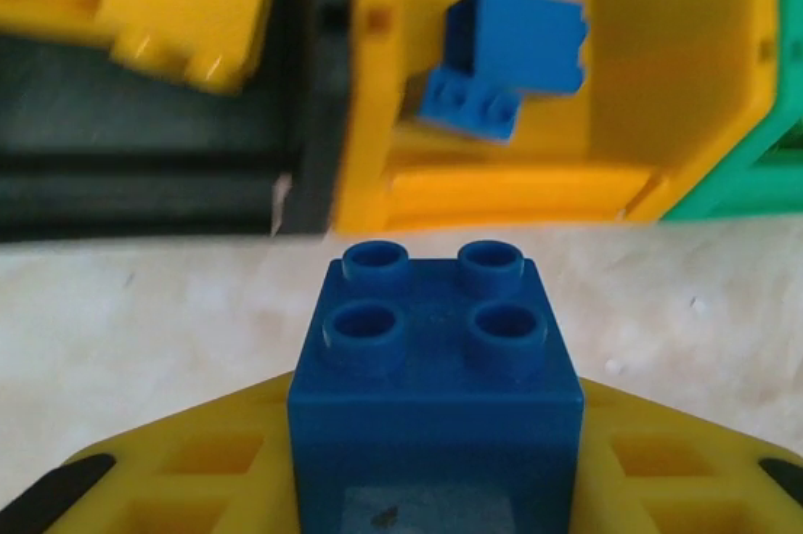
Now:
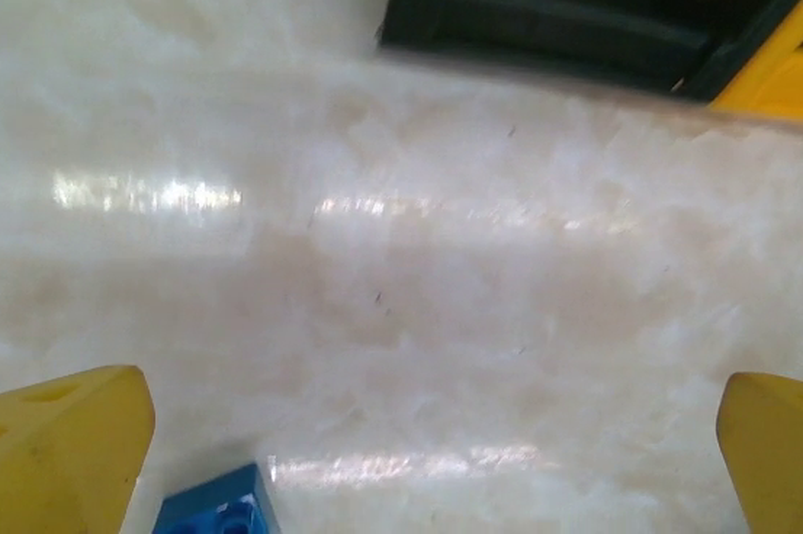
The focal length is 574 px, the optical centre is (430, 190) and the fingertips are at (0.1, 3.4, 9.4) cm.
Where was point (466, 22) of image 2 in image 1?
out of view
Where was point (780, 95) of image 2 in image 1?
[410, 212]
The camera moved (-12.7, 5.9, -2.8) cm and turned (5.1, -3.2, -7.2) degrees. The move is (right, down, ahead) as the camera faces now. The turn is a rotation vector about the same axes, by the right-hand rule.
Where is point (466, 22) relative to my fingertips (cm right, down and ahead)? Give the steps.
Same point in image 1: out of view, so can't triangulate
Estimated depth ≈ 17.2 cm
Right of the camera = (x − centre x) × depth ÷ focal length = (466 − 430) × 17.2 ÷ 574 = 1.1 cm
Down from the camera = (y − centre y) × depth ÷ focal length = (22 − 190) × 17.2 ÷ 574 = -5.0 cm
From the fingertips = (right, down, depth) − fingertips = (1.1, -5.0, 17.2) − (0.1, 3.4, 9.4) = (1.0, -8.4, 7.8) cm
Between the fingers? no
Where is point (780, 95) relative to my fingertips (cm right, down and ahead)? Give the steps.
Same point in image 1: (410, 212)
Lens distortion: small
Without the rotation = (410, 212) rotated by (-5.1, 3.2, 7.2) degrees = (436, 263)
Disparity in x = 436 − 780 = -344 px
Pixels from centre = 436 − 430 = 6 px
Depth = (focal length × move right − pixels from centre × move ahead) ÷ disparity = (574 × (-12.7) − 6 × (-2.8)) ÷ (-344) = (-7289.8 − (-16.8)) ÷ (-344) = -7273 ÷ (-344) = 21.1 cm
Right of the camera ≈ 13.0 cm
Down from the camera ≈ -3.6 cm
From the fingertips = (right, down, depth) − fingertips = (13.0, -3.6, 21.1) − (0.1, 3.4, 9.4) = (12.9, -7.0, 11.7) cm
Between the fingers? no
